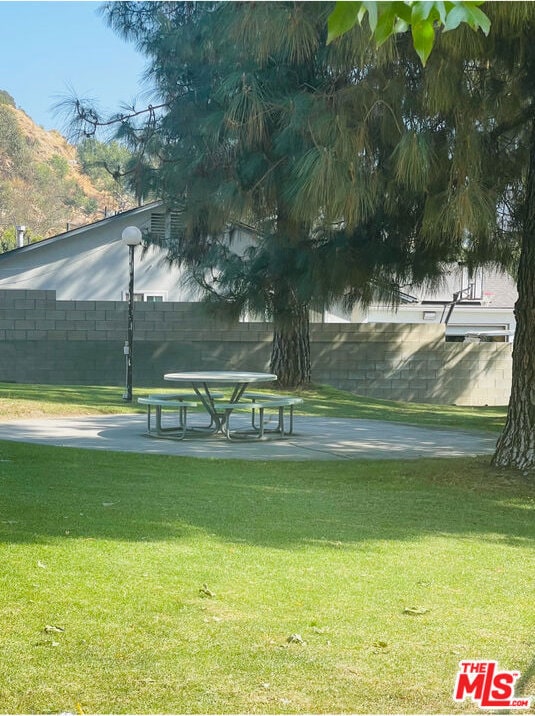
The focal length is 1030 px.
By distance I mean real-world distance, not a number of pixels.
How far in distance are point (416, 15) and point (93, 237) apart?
2800 cm

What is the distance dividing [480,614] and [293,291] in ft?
38.6

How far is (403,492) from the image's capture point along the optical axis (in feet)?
32.3

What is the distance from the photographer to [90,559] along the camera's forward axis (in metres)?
6.32

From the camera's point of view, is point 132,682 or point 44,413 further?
point 44,413

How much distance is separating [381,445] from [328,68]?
16.4ft

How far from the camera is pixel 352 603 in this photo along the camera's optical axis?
5.58m

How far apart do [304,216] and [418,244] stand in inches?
113

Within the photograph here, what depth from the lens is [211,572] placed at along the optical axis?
20.2 feet

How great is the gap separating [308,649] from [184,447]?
8.10m

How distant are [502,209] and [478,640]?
799 cm

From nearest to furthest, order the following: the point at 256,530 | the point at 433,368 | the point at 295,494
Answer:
the point at 256,530, the point at 295,494, the point at 433,368

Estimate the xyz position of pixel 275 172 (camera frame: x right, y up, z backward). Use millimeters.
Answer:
(104, 2416, -13438)

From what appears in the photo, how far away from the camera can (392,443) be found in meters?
14.1

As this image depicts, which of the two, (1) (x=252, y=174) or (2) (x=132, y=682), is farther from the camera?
(1) (x=252, y=174)

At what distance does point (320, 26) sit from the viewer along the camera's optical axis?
10.7 meters

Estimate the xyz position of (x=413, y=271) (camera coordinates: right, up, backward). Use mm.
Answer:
(1876, 1112, -13258)

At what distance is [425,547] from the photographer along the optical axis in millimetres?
7258

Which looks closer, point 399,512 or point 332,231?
point 399,512

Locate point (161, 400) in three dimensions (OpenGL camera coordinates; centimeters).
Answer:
(-142, -57, -1381)

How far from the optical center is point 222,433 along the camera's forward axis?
1424 cm

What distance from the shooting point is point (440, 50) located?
9195 mm

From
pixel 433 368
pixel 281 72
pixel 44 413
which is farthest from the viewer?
pixel 433 368
